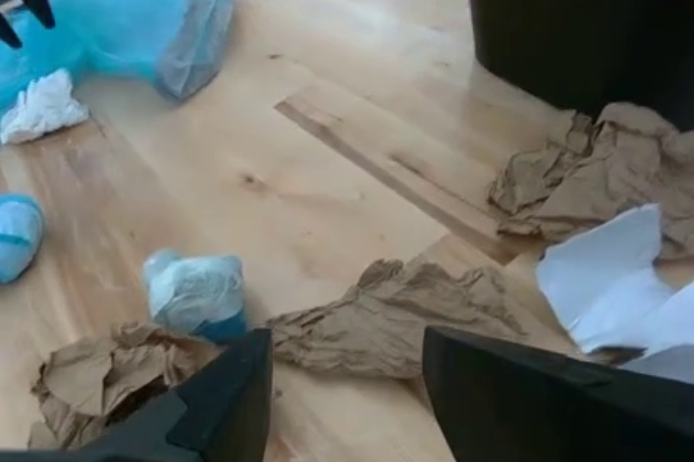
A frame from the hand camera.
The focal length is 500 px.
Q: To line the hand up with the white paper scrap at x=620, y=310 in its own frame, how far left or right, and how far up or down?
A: Right 11.0cm; down 2.7cm.
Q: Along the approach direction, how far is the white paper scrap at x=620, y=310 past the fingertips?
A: Roughly 7.2cm.
